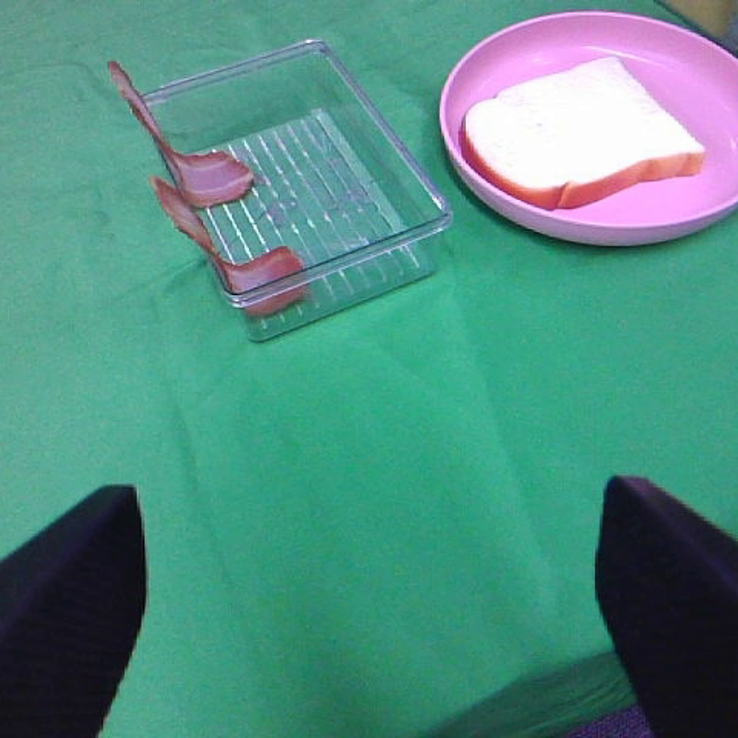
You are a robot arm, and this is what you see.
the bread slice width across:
5.1 inches.
